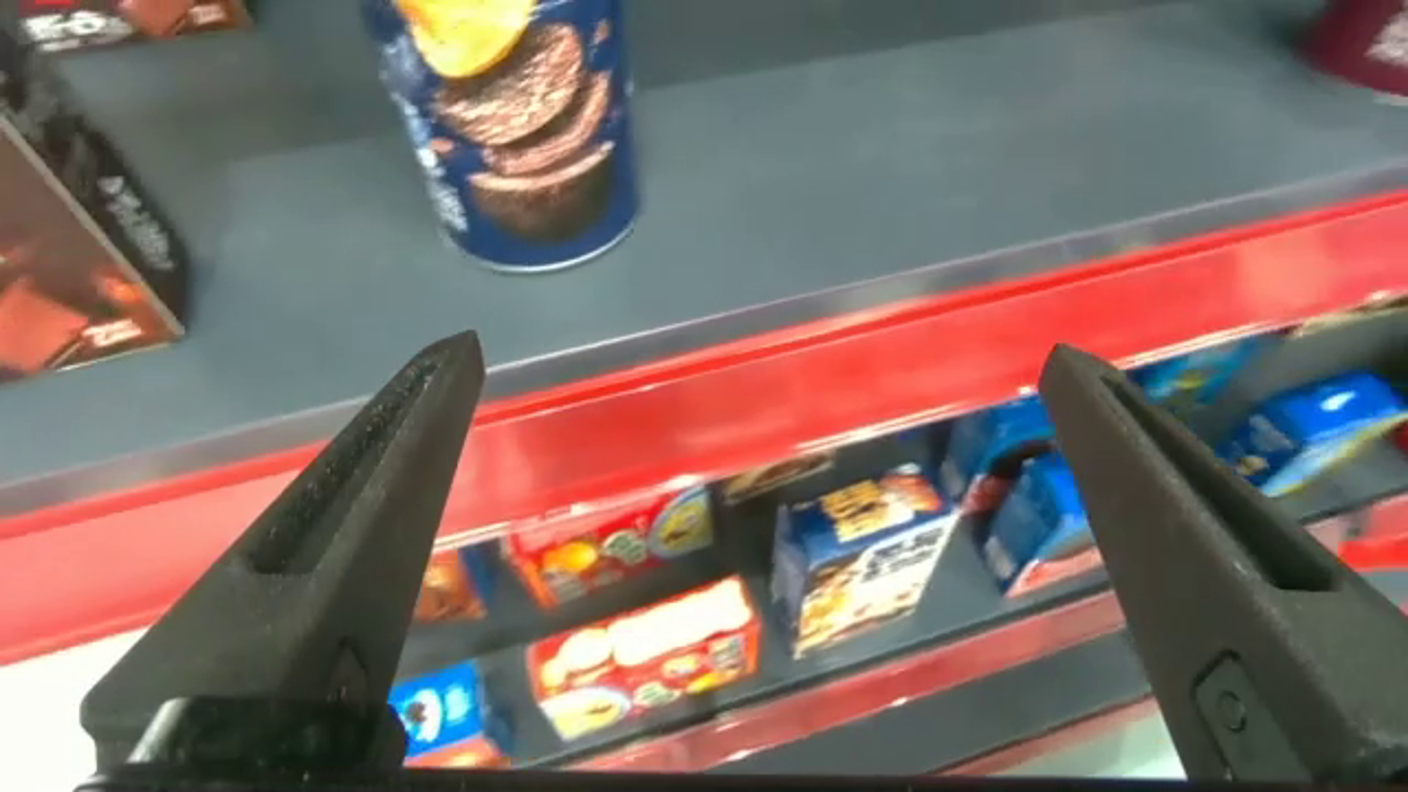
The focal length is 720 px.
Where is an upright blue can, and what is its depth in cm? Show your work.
Location: (518, 133)
Opposite edges: (409, 139), (631, 124)
Size in pixels = √((631 - 409)² + (139 - 124)²) = 223 px
Actual size ≈ 6.2 cm
Depth = focal length · actual size / size in pixels = 720 · 6.2 / 223 = 20.0 cm
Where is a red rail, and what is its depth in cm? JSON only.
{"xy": [1233, 276], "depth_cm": 24.7}
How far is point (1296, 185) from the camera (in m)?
0.251
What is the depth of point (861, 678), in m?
0.564
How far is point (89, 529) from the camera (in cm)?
17.9
